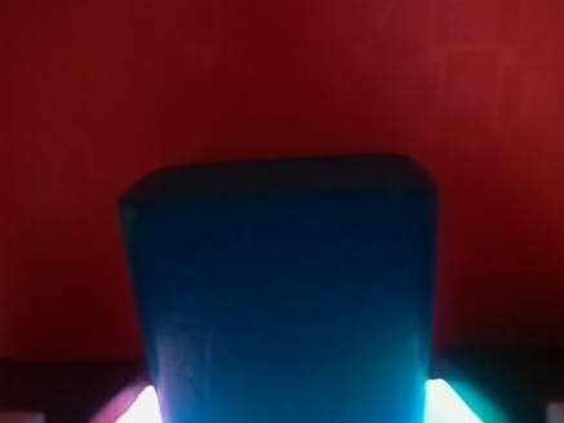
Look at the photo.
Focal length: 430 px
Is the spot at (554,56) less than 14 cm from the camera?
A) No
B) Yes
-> B
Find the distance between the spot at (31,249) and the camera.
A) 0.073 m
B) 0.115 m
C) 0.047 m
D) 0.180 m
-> A
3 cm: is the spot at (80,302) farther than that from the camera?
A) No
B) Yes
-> B
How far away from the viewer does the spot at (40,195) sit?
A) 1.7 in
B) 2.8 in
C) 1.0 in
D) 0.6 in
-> B
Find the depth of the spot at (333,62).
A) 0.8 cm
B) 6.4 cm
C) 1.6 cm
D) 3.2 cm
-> B
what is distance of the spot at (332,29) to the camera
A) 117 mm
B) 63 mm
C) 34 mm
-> B
